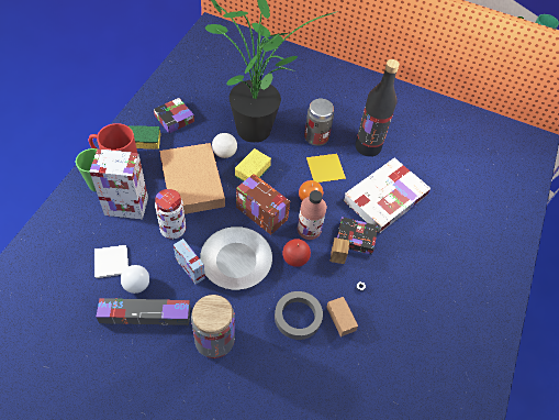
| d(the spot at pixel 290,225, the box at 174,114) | 0.46 metres |
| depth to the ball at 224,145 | 1.49 metres |
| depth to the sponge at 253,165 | 1.49 metres |
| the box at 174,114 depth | 1.58 metres |
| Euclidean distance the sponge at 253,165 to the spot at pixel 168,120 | 0.28 metres |
